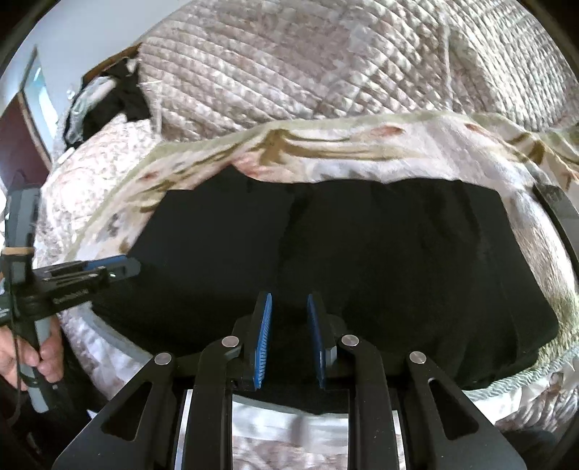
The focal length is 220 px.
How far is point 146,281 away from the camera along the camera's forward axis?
0.187 metres

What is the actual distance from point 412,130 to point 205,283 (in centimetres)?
37.0

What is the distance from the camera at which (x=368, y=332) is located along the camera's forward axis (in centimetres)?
11.1

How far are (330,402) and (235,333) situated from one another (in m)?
0.069

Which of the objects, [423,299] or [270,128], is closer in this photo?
[423,299]

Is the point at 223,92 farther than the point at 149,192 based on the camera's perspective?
Yes

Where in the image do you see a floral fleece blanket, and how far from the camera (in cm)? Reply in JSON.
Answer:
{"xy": [362, 152], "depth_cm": 27.7}

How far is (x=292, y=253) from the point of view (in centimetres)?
16.5

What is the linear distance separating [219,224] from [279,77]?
1.343ft

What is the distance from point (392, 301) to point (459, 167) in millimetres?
227

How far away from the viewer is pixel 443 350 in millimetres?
87

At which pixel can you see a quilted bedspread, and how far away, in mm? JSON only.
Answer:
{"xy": [325, 72], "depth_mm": 367}

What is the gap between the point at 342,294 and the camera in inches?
5.15

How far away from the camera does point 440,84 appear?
12.08 inches

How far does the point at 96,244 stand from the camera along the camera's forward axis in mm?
280

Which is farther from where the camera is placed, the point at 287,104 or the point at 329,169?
the point at 287,104

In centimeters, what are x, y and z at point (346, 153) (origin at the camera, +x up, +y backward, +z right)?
(12.3, -28.3, 8.0)

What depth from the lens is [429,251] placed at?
12.6 centimetres

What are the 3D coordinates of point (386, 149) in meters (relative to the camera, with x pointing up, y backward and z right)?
(0.130, -0.267, 0.136)
